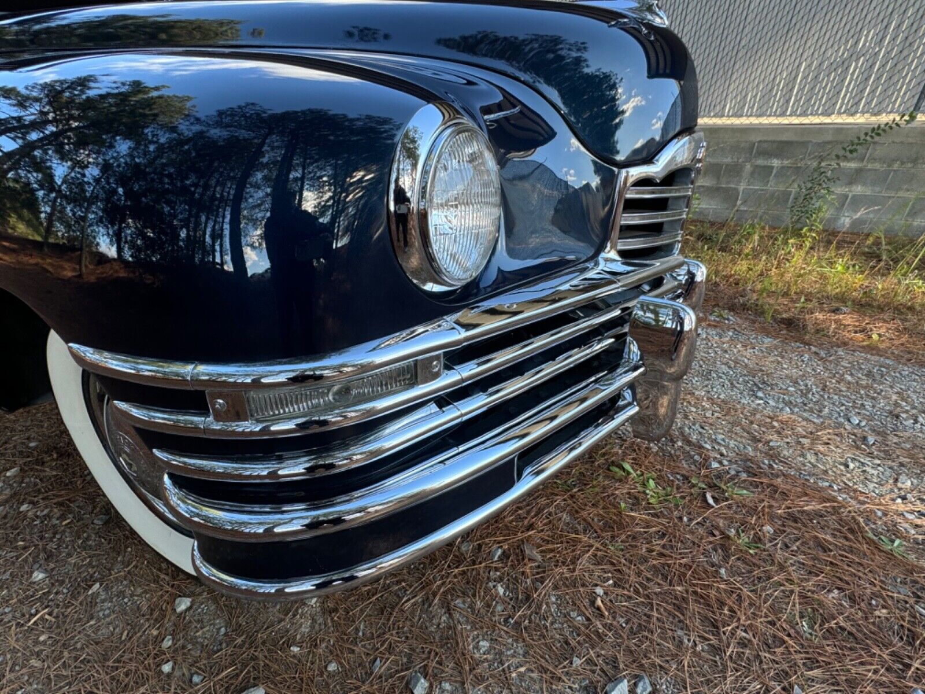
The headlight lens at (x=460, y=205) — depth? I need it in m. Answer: about 0.697m
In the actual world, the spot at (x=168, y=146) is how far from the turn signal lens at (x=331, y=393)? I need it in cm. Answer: about 28.8cm
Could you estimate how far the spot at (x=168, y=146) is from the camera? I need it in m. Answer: about 0.632m
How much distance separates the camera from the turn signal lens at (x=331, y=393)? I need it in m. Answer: about 0.678m
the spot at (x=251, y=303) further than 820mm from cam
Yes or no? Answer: no
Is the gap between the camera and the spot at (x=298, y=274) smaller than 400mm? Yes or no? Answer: no
